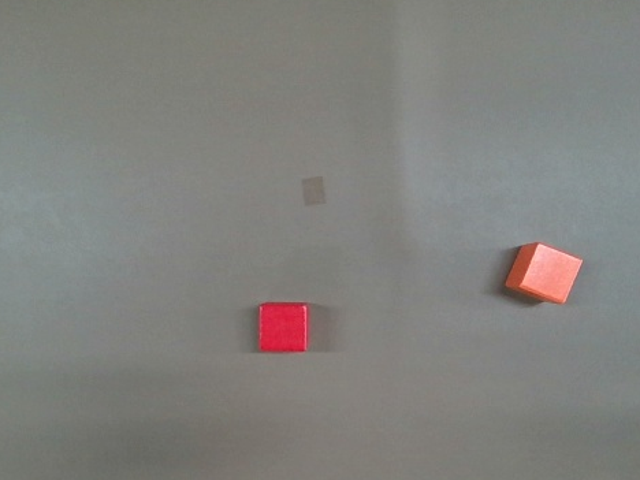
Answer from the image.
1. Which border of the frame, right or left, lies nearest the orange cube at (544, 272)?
right
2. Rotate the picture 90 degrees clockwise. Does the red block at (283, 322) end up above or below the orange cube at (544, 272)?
above
